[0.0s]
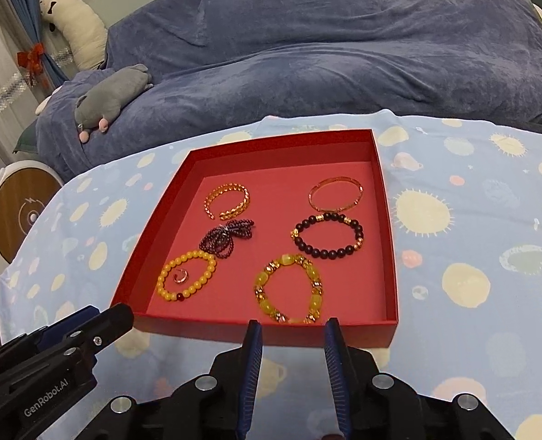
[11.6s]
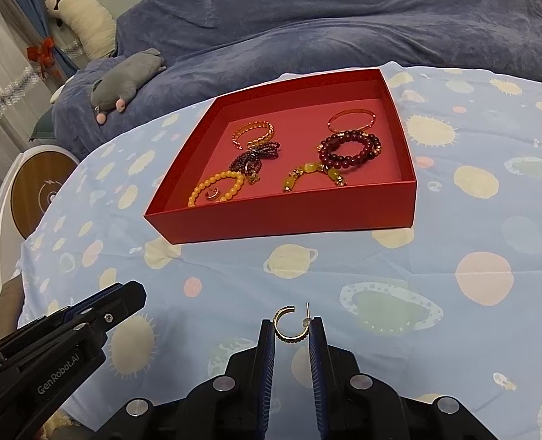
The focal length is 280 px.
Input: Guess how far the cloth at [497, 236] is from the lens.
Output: 176 mm
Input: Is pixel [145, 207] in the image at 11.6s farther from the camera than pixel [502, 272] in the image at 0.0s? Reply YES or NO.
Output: YES
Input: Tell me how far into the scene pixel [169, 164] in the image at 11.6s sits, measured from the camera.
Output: 415 mm
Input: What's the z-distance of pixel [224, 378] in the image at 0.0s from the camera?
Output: 81 mm
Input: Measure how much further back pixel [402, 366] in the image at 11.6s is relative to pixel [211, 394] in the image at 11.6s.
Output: 81 mm
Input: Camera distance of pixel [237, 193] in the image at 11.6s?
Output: 308 mm
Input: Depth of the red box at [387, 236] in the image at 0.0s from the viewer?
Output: 208 mm
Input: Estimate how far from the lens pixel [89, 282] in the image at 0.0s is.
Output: 326 mm
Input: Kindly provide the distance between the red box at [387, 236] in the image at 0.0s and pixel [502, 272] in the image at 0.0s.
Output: 126 mm
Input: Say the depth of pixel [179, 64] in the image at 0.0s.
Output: 1239 mm
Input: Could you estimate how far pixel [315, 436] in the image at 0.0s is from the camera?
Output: 153 mm
